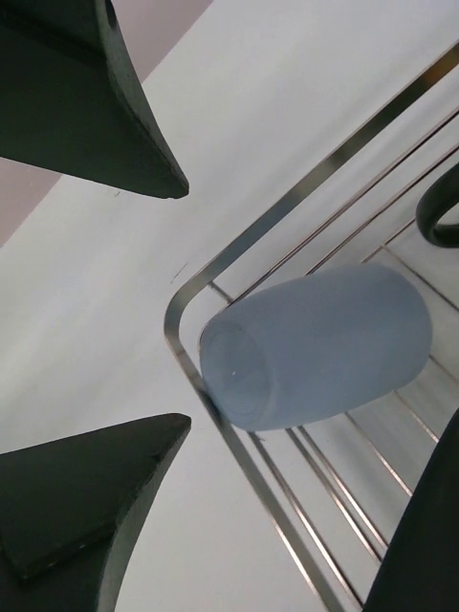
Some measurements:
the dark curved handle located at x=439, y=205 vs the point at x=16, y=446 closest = the dark curved handle located at x=439, y=205
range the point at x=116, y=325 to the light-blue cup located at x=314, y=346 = 0.245 m
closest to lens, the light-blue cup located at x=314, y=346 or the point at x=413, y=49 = the light-blue cup located at x=314, y=346
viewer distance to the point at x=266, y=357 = 0.151 m
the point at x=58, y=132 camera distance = 0.095 m
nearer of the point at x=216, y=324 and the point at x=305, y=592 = the point at x=216, y=324
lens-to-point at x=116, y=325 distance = 0.355 m
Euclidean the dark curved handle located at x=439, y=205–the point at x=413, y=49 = 0.221 m
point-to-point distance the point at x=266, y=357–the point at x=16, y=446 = 0.328 m
